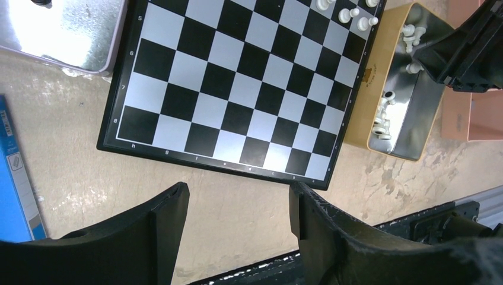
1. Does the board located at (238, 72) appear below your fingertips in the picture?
No.
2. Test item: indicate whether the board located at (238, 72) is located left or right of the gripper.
I'd say left.
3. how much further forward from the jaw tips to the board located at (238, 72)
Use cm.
Something like 15.7 cm.
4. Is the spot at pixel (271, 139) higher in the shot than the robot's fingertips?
Yes.
